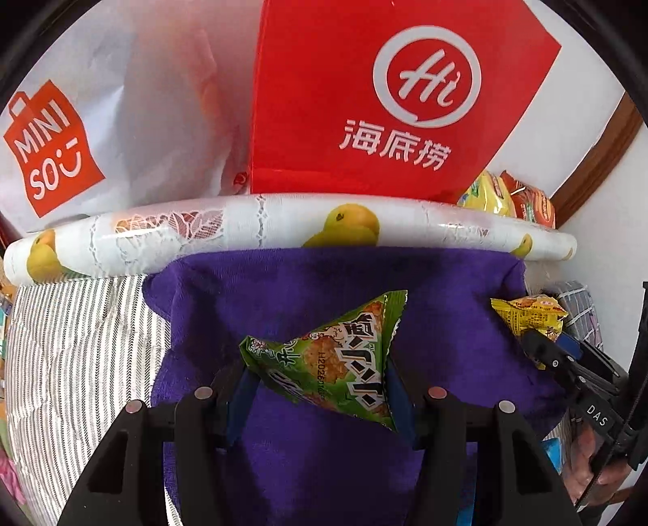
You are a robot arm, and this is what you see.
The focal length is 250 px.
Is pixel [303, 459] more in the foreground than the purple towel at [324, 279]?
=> yes
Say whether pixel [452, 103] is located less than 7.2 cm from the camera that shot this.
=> no
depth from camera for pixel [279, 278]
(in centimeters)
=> It's about 16.8 cm away.
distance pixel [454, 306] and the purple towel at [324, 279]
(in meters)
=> Roughly 0.129 m.
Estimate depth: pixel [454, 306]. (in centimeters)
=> Maybe 20.9 cm.
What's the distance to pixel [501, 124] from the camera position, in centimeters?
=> 14.1 cm or so.
